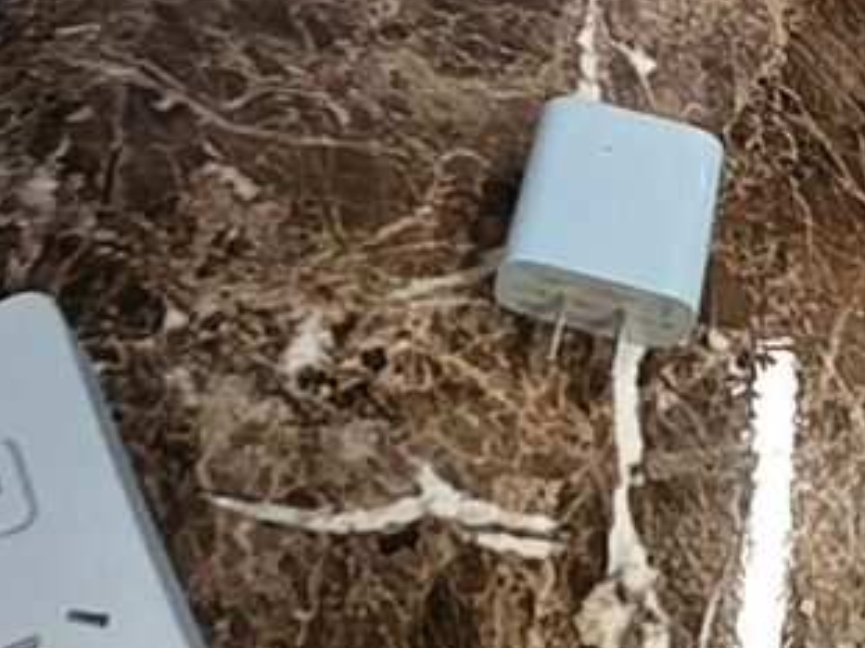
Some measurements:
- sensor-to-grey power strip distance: 15.6 centimeters.
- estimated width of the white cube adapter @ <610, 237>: 4.1 centimeters.
